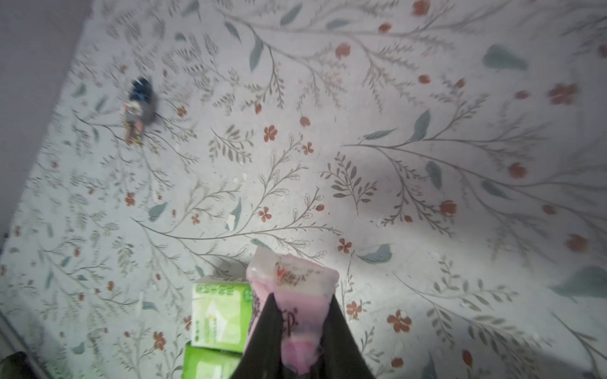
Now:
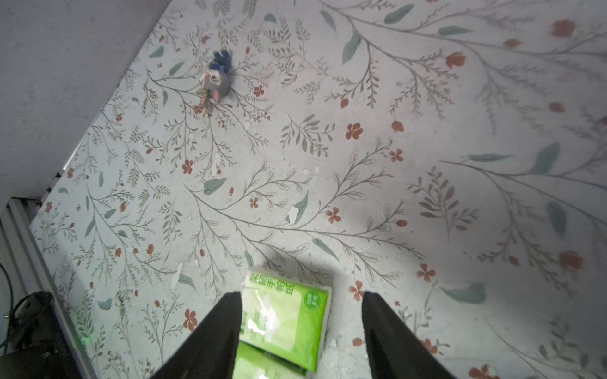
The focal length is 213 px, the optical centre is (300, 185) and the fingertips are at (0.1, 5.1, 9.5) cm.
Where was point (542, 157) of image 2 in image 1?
[419, 125]
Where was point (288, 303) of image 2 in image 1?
[230, 303]
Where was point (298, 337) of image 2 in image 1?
[243, 330]
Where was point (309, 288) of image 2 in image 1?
[246, 286]
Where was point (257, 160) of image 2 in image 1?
[191, 179]
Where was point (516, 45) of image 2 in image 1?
[387, 29]
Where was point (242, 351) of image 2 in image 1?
[200, 355]
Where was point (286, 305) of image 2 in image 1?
[229, 305]
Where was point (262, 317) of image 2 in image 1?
[211, 321]
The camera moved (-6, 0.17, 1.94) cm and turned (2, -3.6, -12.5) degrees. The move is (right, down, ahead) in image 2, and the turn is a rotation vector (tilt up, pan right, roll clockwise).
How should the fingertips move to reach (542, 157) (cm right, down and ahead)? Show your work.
Same point in image 1: (419, 125)
Lens distortion: small
With the camera's turn undone = (419, 125) rotated by (-2, 3.6, 12.5) degrees = (446, 160)
Disparity in x = 446 - 542 = -96 px
Pixels from centre = 446 - 300 = 146 px
Depth = (focal length * move right - pixels from centre * move ahead) / disparity = (213 * (-6) - 146 * 1.94) / (-96) = (-1278 - 283.24) / (-96) = -1561.24 / (-96) = 16.3 cm
Right of the camera ~ 18.6 cm
Down from the camera ~ -2.0 cm
From the fingertips = (right, down, depth) - fingertips = (18.6, -2.0, 16.3) - (0.1, 5.1, 9.5) = (18.5, -7.1, 6.8) cm
Between the fingers? no
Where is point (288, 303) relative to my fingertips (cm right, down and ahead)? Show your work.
Same point in image 1: (230, 303)
Lens distortion: small
With the camera's turn undone = (230, 303) rotated by (-2, 3.6, 12.5) degrees = (219, 293)
Disparity in x = 219 - 288 = -69 px
Pixels from centre = 219 - 300 = -81 px
Depth = (focal length * move right - pixels from centre * move ahead) / disparity = (213 * (-6) - (-81) * 1.94) / (-69) = (-1278 - (-157.14)) / (-69) = -1120.86 / (-69) = 16.2 cm
Right of the camera ~ -1.0 cm
Down from the camera ~ 8.4 cm
From the fingertips = (right, down, depth) - fingertips = (-1.0, 8.4, 16.2) - (0.1, 5.1, 9.5) = (-1.1, 3.3, 6.7) cm
Between the fingers? no
